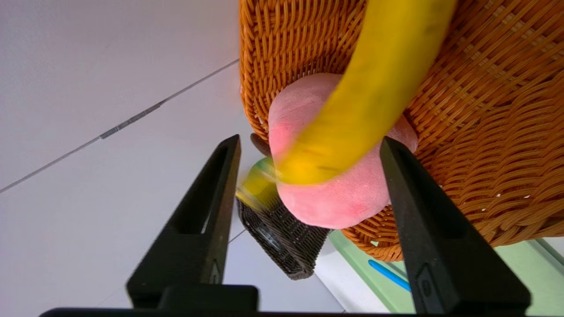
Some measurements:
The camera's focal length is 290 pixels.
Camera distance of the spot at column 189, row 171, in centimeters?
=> Maybe 33.8 centimeters.
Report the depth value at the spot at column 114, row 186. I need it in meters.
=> Estimated at 0.263 meters.
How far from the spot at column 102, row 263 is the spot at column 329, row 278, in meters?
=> They're about 0.594 meters apart.
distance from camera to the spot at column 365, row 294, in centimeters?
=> 62.8 centimeters, roughly.
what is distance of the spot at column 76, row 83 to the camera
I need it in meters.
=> About 0.162 meters from the camera.
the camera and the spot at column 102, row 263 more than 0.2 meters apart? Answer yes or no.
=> Yes
